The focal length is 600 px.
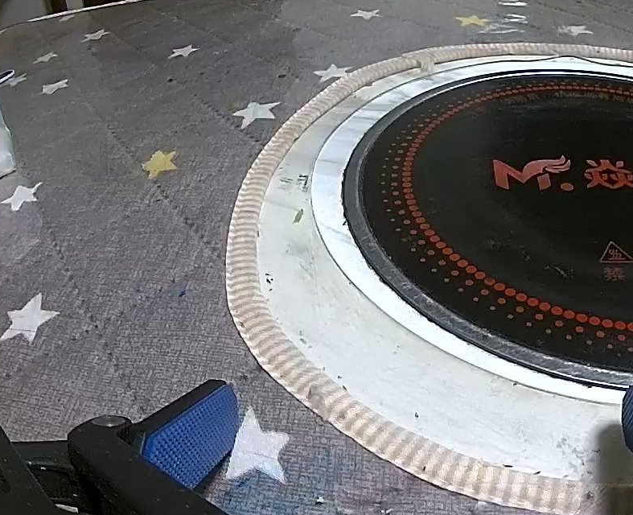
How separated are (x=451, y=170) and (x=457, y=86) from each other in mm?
87

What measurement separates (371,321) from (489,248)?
5.5 cm

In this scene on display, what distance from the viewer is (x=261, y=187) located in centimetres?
25.2

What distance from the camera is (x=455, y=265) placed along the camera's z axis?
204mm

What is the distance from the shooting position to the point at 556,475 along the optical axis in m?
0.134

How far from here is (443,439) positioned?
0.148 m

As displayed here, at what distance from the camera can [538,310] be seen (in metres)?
0.182

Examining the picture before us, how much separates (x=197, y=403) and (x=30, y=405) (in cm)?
8.1

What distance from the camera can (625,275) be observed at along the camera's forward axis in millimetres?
187

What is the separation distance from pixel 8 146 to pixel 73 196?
0.069 metres

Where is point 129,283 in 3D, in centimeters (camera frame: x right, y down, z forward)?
(-6.8, 0.9, 21.1)

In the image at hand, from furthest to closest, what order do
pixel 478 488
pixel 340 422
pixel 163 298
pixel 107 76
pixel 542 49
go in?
pixel 107 76
pixel 542 49
pixel 163 298
pixel 340 422
pixel 478 488

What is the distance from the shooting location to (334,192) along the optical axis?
0.802 feet

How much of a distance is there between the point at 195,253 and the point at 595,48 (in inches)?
11.35

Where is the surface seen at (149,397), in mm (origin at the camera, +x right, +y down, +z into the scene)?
(-50, 40, 169)

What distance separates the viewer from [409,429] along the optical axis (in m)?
0.152

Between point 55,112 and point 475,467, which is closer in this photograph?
point 475,467

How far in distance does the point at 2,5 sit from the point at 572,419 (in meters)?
2.677

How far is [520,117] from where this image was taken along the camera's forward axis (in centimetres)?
28.0

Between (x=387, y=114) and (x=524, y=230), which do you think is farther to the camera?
(x=387, y=114)

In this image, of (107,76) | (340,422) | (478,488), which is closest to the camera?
(478,488)

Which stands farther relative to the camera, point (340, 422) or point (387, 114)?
point (387, 114)

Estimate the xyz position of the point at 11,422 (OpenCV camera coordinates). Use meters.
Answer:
(-0.097, 0.050, 0.166)
